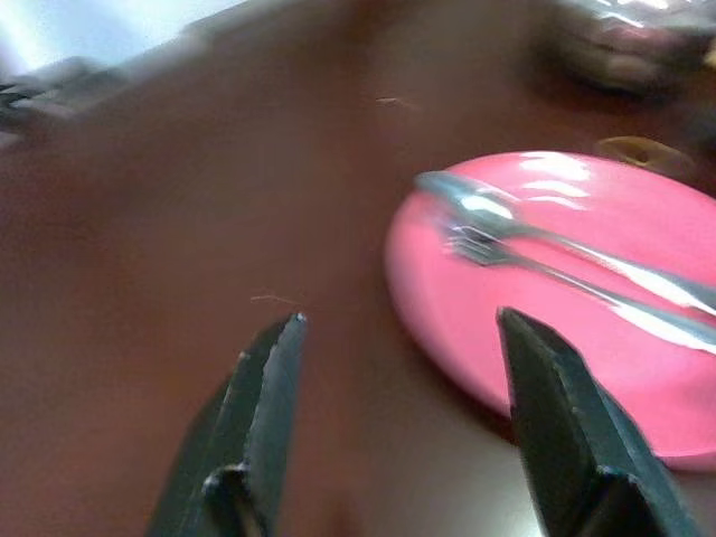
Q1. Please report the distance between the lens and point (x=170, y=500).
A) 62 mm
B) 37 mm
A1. A)

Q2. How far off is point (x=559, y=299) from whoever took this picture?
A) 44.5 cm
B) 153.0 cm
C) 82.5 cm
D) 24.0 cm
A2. D)

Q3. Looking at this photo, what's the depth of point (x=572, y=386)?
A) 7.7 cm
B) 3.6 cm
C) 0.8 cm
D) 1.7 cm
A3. A)

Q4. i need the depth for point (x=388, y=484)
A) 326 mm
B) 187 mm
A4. B)

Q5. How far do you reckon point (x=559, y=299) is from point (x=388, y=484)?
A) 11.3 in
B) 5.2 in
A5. B)

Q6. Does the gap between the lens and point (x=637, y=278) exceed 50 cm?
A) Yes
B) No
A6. B)

